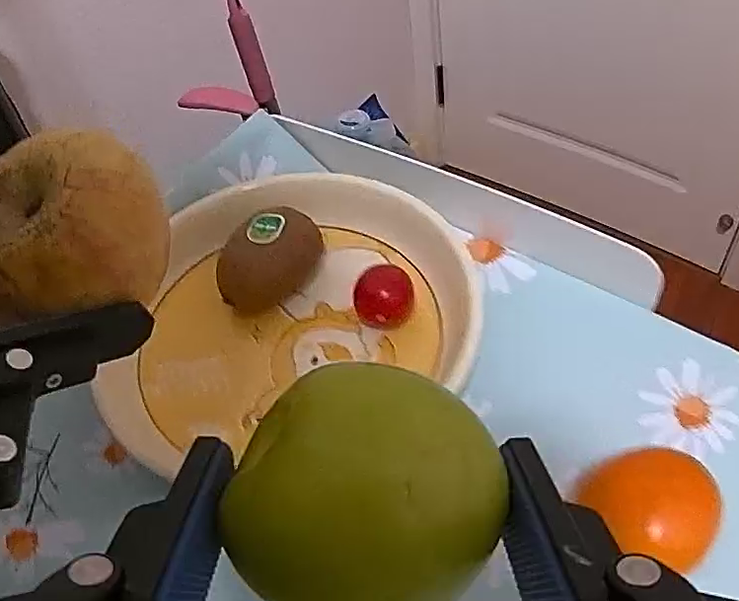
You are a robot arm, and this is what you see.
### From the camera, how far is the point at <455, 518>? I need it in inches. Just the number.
3.6

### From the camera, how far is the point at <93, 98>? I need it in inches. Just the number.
29.1

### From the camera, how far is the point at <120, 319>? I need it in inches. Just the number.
6.4

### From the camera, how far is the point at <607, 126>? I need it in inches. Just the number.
46.4

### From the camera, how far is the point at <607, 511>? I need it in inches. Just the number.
7.9

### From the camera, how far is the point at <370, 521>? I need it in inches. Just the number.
3.4

